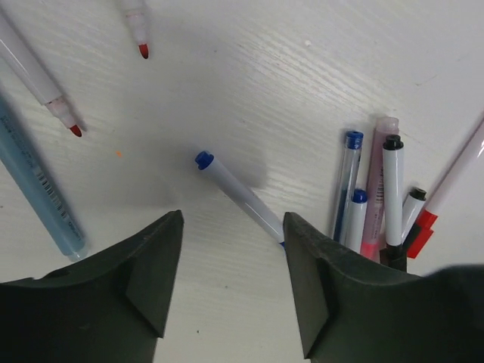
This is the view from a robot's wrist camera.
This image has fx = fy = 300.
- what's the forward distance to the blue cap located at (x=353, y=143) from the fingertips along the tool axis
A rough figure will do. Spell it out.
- three centimetres
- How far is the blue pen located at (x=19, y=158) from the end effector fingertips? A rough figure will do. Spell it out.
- ten centimetres
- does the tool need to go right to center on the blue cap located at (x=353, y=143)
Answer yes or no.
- yes
